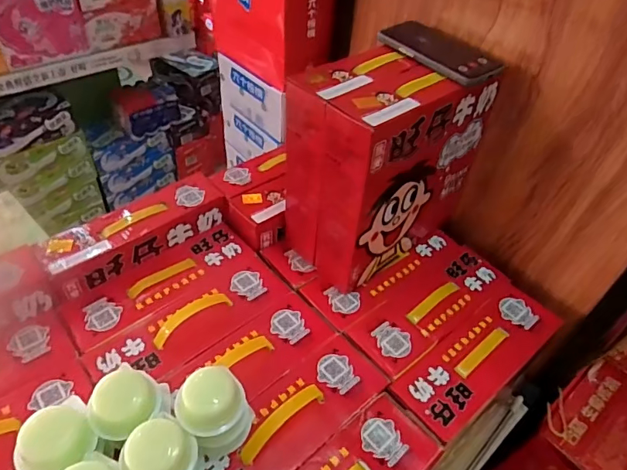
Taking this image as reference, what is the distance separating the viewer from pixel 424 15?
26.30 inches

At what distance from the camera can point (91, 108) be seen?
1.818 m

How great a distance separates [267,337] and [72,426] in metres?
0.241

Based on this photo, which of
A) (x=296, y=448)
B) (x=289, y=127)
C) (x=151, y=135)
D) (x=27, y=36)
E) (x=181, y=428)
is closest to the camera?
(x=181, y=428)

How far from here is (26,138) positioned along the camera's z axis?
1.647 m

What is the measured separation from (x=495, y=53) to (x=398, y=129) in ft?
0.730

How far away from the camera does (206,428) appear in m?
0.461

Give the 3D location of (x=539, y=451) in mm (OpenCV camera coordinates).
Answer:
(414, 398, 840)

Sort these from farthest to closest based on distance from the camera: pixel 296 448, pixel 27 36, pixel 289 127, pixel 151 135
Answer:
pixel 151 135
pixel 27 36
pixel 289 127
pixel 296 448

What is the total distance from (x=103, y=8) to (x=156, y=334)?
57.49 inches

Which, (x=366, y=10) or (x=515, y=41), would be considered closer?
(x=515, y=41)

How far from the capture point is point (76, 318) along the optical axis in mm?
605

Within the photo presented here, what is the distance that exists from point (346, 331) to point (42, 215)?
1684 millimetres

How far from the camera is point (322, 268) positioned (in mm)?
674

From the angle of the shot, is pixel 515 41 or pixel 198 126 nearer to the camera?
pixel 515 41

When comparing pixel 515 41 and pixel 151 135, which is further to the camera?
pixel 151 135

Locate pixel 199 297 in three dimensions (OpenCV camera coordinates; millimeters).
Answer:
(-158, 86, 634)

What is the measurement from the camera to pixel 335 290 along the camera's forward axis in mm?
664

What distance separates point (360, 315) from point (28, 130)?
155.5 centimetres

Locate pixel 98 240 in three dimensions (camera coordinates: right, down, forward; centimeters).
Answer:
(-30.4, 0.8, 64.9)

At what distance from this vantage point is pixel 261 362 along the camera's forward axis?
0.572 m

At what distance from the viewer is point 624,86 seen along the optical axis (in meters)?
0.512

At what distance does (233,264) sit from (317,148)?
0.238 meters
